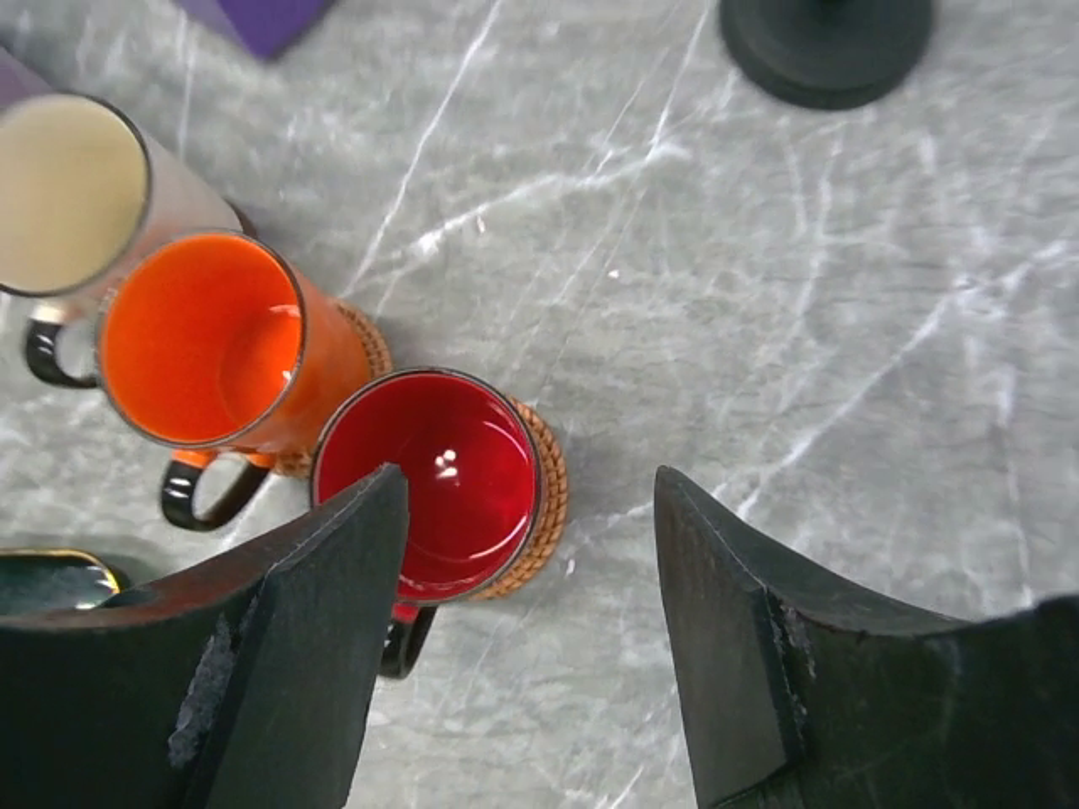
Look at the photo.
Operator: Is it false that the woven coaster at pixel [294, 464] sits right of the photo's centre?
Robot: yes
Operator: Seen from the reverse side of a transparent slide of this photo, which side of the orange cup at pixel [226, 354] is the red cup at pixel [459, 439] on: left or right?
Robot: left
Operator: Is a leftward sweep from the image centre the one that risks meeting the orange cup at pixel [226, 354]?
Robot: yes
